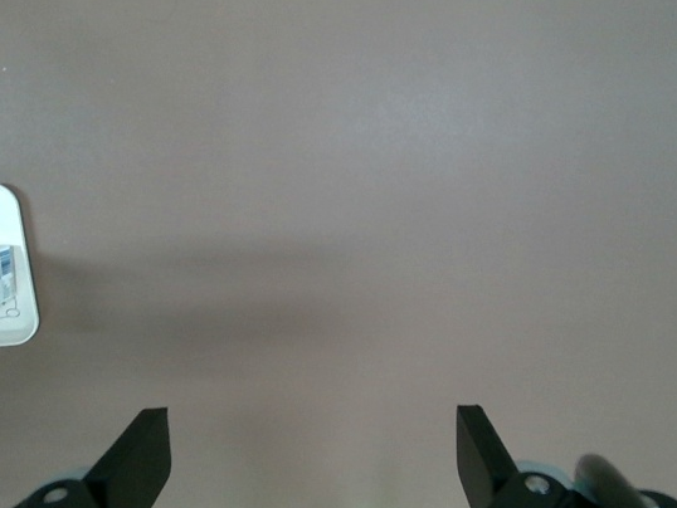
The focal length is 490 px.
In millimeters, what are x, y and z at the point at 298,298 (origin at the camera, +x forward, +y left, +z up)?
(667, 54, -60)

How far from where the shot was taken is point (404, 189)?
0.639m

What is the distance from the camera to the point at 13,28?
0.611m

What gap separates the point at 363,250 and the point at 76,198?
1.276 ft

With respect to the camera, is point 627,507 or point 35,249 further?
point 35,249

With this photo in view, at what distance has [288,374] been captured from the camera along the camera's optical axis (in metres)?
0.686

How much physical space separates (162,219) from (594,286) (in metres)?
0.590

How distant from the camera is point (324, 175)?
2.091 ft

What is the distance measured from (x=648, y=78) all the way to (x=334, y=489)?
0.707 meters

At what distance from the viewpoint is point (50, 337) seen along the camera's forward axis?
26.83 inches

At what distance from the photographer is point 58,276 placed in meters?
0.666

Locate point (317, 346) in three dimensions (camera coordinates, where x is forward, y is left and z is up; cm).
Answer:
(67.8, 2.8, -12.7)

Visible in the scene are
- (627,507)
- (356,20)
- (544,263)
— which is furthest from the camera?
(544,263)

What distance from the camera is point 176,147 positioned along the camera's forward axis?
634mm

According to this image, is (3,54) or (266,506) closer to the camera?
(3,54)

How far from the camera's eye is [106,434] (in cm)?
70.5

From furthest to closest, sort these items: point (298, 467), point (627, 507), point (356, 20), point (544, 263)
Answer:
point (298, 467)
point (544, 263)
point (356, 20)
point (627, 507)

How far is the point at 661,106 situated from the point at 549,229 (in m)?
0.213

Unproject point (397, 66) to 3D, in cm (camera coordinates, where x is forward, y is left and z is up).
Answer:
(61.2, -7.5, 24.1)

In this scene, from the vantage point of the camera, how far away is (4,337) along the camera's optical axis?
2.202 feet

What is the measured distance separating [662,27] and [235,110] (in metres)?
0.555

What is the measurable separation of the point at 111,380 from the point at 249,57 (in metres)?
0.482

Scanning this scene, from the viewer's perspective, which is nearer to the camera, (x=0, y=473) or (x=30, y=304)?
(x=30, y=304)
